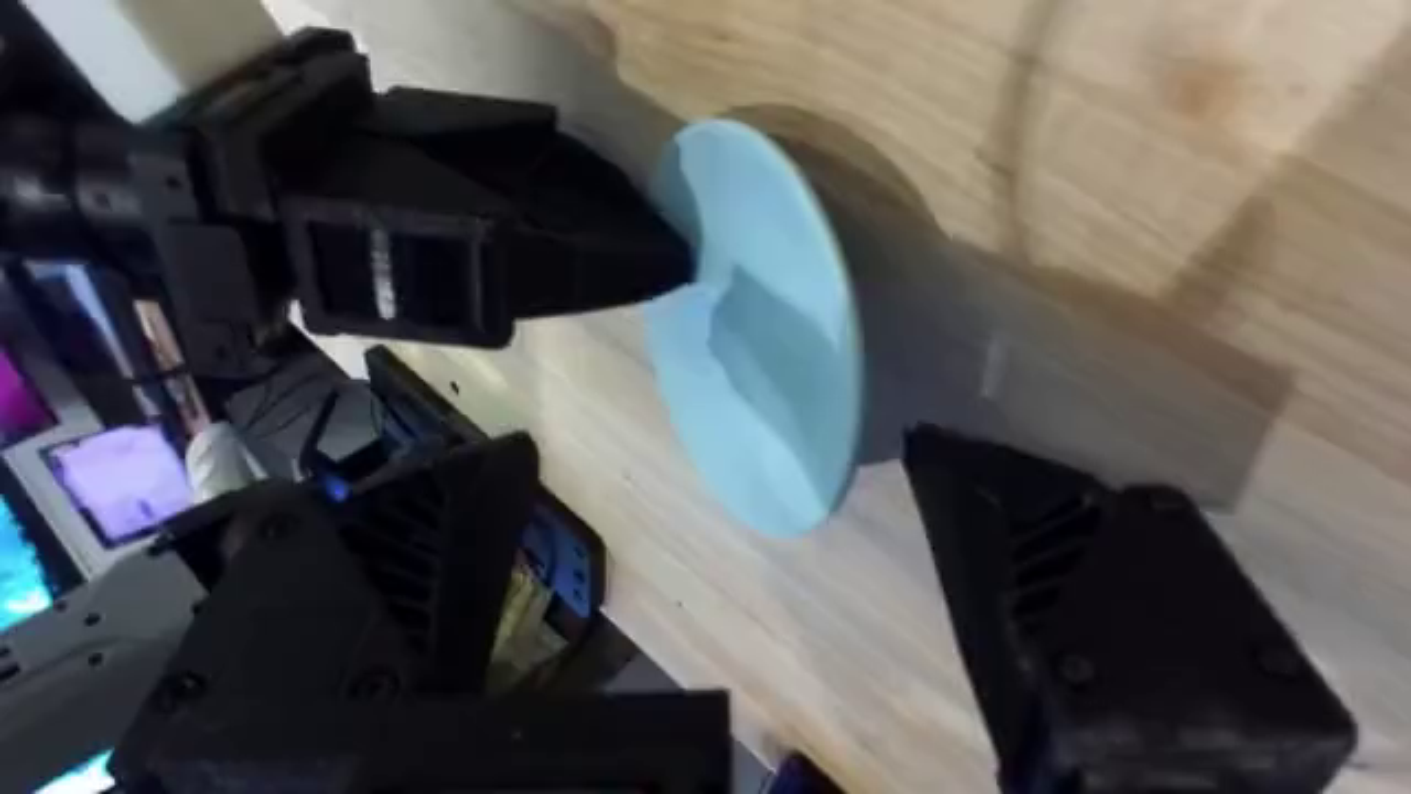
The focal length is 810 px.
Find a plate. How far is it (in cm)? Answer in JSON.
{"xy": [777, 409], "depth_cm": 22.0}
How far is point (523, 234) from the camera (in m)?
0.202
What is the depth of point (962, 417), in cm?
21.5
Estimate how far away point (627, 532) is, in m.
0.385
